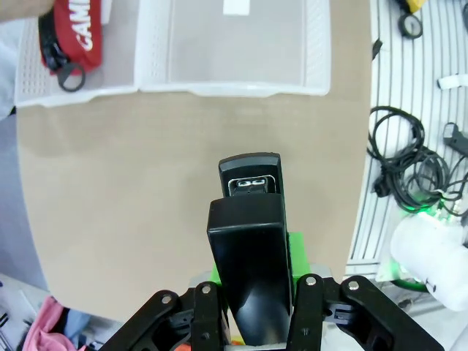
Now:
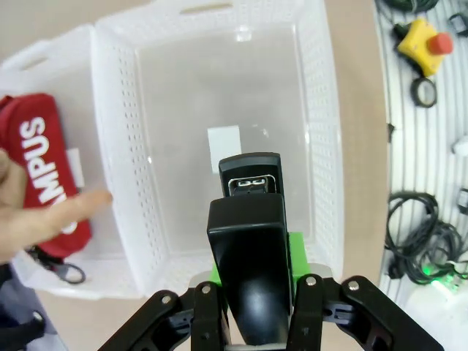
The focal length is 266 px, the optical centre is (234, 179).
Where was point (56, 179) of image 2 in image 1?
[87, 10]
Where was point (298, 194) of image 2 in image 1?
[292, 42]
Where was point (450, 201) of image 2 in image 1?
[437, 134]
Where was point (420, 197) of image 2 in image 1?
[407, 115]
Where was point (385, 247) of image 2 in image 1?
[371, 154]
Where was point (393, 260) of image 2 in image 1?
[380, 177]
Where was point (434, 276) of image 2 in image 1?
[424, 202]
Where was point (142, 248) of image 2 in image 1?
[149, 52]
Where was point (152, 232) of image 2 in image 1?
[159, 50]
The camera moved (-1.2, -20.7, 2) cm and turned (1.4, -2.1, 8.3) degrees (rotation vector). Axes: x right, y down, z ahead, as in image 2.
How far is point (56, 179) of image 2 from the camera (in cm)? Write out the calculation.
Same point in image 1: (87, 10)
Lens distortion: too large to triangulate
Depth by eye ≈ 28.3 cm
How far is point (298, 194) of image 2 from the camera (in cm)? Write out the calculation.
Same point in image 1: (292, 42)
Lens distortion: too large to triangulate
Depth by eye ≈ 30.7 cm
